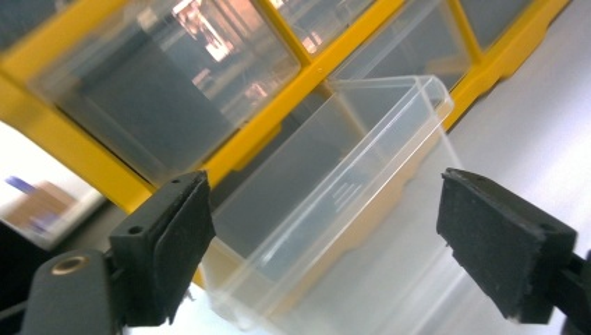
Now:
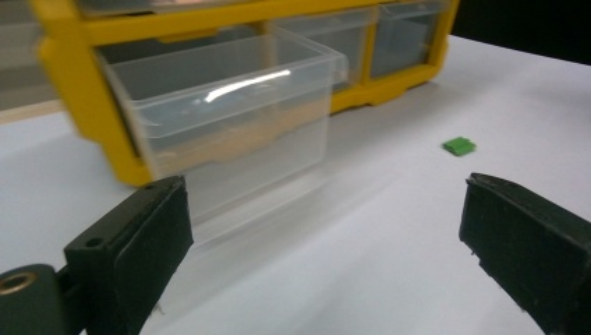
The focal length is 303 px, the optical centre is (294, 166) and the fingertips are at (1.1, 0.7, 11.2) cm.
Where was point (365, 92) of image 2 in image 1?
[489, 70]
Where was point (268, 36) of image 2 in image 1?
[336, 95]
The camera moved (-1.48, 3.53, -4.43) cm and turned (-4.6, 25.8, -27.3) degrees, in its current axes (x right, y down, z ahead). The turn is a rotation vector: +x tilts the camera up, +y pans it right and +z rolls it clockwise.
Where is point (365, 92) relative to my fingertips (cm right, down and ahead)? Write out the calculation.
Same point in image 1: (489, 70)
Lens distortion: small
Without the rotation = (489, 70) rotated by (4.6, -25.8, 27.3) degrees = (359, 119)
Parallax in y = 119 - 92 = 27 px
Pixels from centre = 119 - 166 = -47 px
Depth = (focal length * move down - pixels from centre * move ahead) / parallax = (303 * 3.53 - (-47) * (-4.43)) / 27 = (1069.59 - 208.21) / 27 = 861.38 / 27 = 31.9 cm
Right of the camera = (x - centre x) * depth / focal length = (365 - 294) * 31.9 / 303 = 7.5 cm
Down from the camera = (y - centre y) * depth / focal length = (92 - 166) * 31.9 / 303 = -7.8 cm
From the fingertips = (right, down, depth) - fingertips = (7.5, -7.8, 31.9) - (1.1, 0.7, 11.2) = (6.4, -8.5, 20.7) cm
Between the fingers? no
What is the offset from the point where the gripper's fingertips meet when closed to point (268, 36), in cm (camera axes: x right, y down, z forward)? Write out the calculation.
Same point in image 1: (336, 95)
Lens distortion: small
Without the rotation = (336, 95) rotated by (4.6, -25.8, 27.3) degrees = (237, 63)
Parallax in x = 237 - 268 = -31 px
Pixels from centre = 237 - 294 = -57 px
Depth = (focal length * move right - pixels from centre * move ahead) / parallax = (303 * (-1.48) - (-57) * (-4.43)) / (-31) = (-448.44 - 252.51) / (-31) = -700.95 / (-31) = 22.6 cm
Right of the camera = (x - centre x) * depth / focal length = (268 - 294) * 22.6 / 303 = -1.9 cm
Down from the camera = (y - centre y) * depth / focal length = (36 - 166) * 22.6 / 303 = -9.7 cm
From the fingertips = (right, down, depth) - fingertips = (-1.9, -9.7, 22.6) - (1.1, 0.7, 11.2) = (-3.0, -10.4, 11.4) cm
Between the fingers? no
